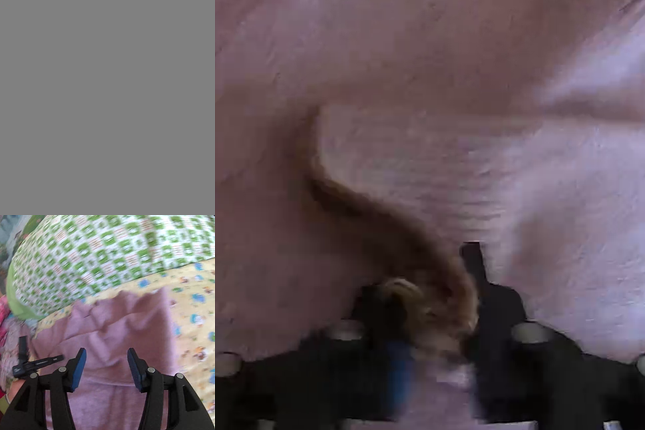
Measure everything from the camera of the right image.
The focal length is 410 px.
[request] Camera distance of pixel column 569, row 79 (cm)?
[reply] About 15.5 cm.
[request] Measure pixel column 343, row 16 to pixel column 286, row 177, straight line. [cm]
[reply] About 6.0 cm.
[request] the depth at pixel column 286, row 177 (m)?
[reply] About 0.127 m.
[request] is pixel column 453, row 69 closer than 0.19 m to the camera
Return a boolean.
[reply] True
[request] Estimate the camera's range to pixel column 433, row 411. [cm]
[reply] About 12.4 cm.
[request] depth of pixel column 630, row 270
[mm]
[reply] About 151 mm.
